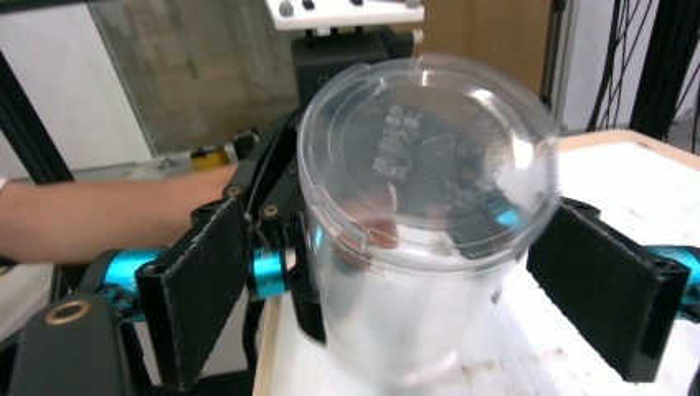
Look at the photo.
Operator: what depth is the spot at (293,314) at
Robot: 0.324m
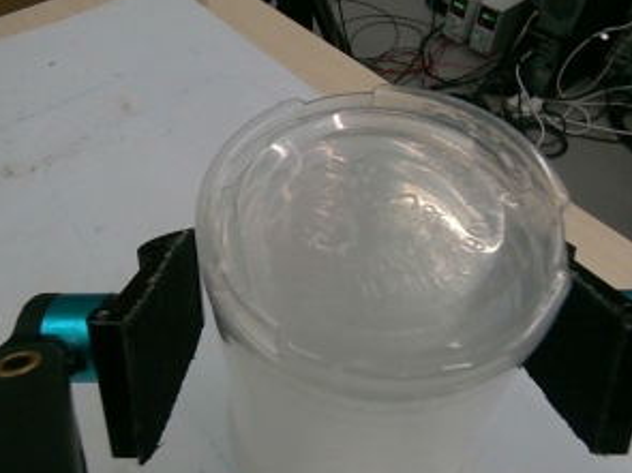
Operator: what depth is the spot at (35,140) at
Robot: 0.342m
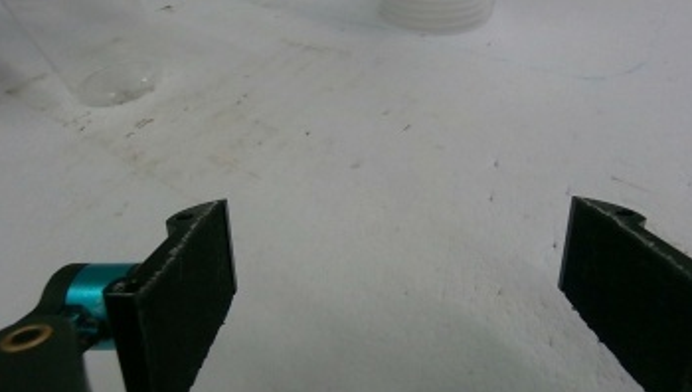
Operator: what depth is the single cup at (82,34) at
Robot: 0.197m
